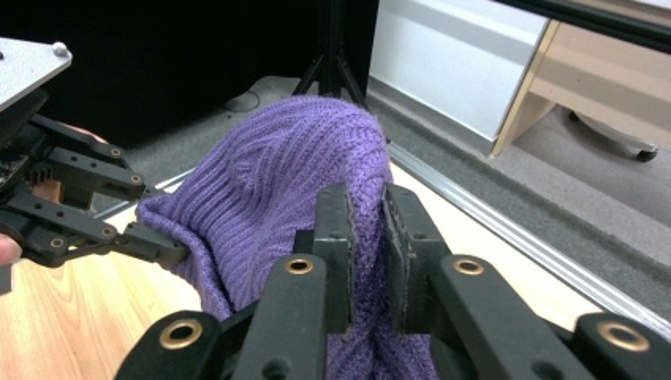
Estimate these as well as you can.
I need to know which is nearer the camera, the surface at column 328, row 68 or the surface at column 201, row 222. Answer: surface at column 201, row 222
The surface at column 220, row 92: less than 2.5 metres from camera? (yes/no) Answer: yes
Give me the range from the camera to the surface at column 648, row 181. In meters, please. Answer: 1.38
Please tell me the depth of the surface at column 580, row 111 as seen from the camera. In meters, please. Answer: 1.15
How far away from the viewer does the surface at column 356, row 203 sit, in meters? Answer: 0.10
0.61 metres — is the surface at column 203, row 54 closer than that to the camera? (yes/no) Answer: no
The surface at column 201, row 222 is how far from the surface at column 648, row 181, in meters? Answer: 1.79
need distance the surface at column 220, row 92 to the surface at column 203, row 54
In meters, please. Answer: 0.20
